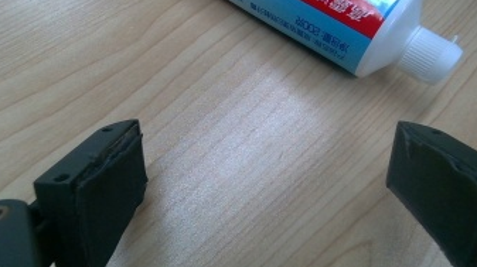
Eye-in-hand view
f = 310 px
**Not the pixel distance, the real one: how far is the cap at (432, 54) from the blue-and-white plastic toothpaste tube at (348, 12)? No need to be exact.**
~3cm.

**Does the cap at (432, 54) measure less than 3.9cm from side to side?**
Yes.

